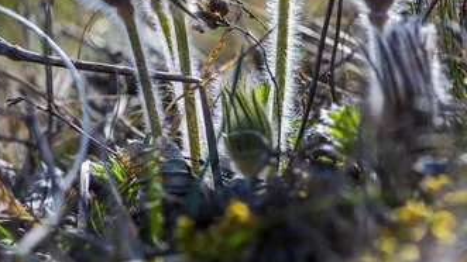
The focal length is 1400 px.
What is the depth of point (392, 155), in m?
0.377
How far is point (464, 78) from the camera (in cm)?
43.6
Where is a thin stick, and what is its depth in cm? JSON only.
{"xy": [315, 73], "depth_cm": 43.0}
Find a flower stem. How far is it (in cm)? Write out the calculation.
Position in the image: (188, 90)
Edges: (177, 9), (196, 173)
Size in pixels = sqrt((196 - 177)**2 + (173 - 9)**2) = 165 px
Real size ~ 5.2 cm
Depth = focal length * real size / size in pixels = 1400 * 5.2 / 165 = 44.1 cm
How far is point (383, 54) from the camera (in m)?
0.381
